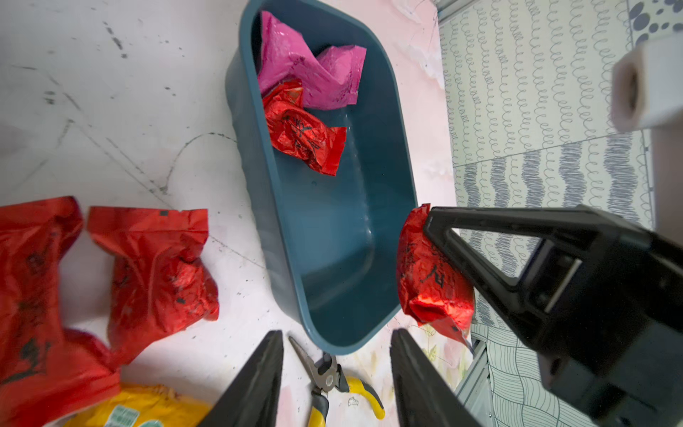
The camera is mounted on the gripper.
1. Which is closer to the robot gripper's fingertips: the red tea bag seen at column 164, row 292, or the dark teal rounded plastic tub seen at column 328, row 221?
The red tea bag.
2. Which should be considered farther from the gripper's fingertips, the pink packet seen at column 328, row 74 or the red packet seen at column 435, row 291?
The pink packet.
